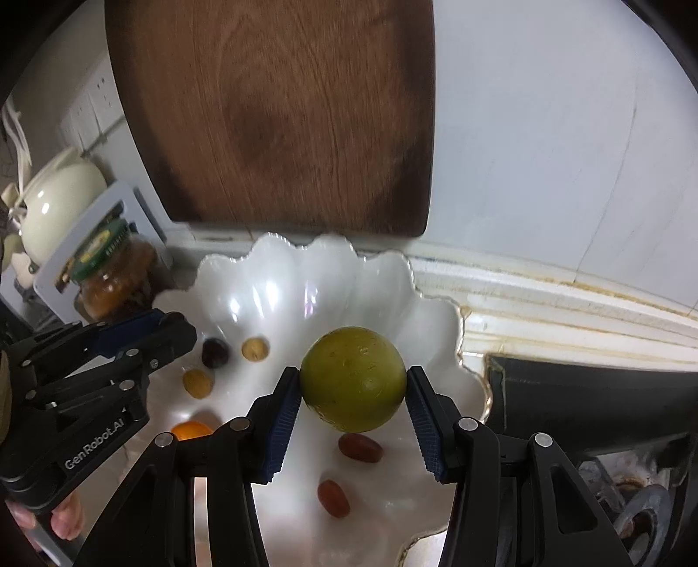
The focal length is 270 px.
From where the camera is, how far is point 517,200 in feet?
0.53

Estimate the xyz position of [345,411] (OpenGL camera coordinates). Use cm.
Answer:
(-0.3, -4.3, -9.9)

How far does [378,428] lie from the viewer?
0.18 meters

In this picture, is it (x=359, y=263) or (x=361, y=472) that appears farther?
(x=359, y=263)

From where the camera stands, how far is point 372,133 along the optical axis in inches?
5.05

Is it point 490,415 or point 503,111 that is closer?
point 503,111

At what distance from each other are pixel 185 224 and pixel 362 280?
0.25 metres

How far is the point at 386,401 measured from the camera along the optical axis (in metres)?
0.10

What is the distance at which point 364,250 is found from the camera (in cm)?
23.3

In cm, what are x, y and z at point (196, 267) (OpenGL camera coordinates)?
(-21.5, 4.5, -32.4)

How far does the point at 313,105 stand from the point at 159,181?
18.6 centimetres

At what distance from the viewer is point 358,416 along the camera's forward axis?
99 millimetres

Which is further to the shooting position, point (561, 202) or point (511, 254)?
point (511, 254)

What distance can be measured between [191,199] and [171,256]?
0.17 metres

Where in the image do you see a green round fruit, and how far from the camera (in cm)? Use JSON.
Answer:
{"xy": [353, 378], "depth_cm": 9.8}

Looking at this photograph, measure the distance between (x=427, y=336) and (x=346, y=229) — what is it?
0.319 feet

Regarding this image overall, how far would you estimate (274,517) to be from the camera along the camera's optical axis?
14.3cm

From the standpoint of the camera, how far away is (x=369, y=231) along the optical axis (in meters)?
0.18
